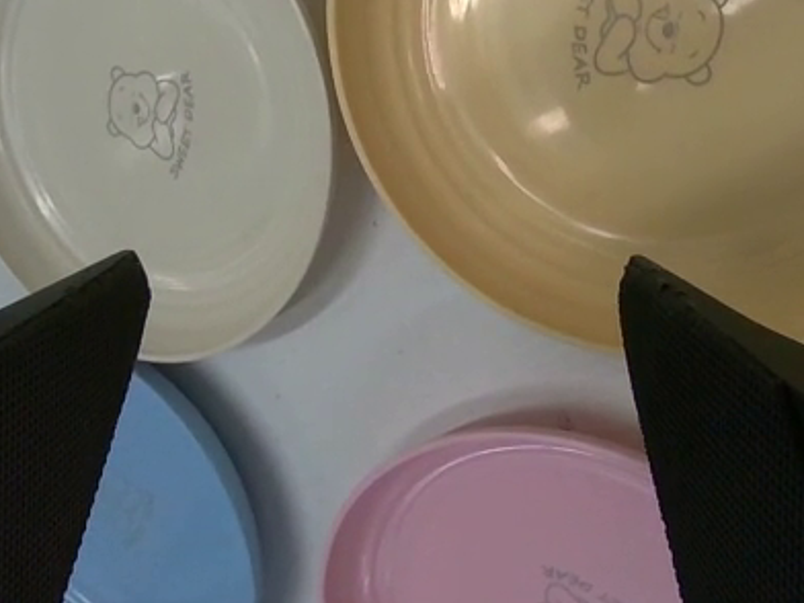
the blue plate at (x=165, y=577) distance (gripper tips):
323mm
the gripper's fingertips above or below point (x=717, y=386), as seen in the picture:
above
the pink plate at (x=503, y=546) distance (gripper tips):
205mm
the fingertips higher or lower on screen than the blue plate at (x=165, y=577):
higher
